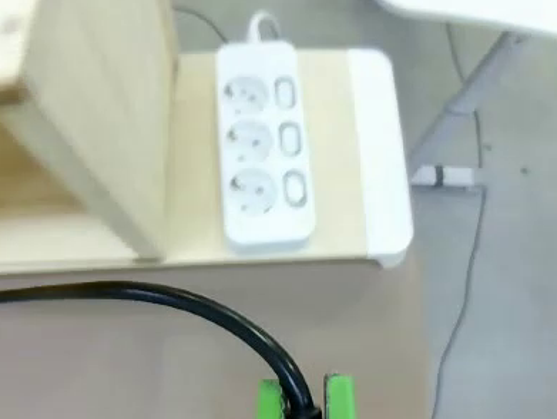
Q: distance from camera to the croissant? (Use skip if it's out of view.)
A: skip
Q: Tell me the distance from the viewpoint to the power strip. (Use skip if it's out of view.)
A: It's about 40.6cm away.
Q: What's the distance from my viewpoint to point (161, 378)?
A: 43.5cm from the camera.
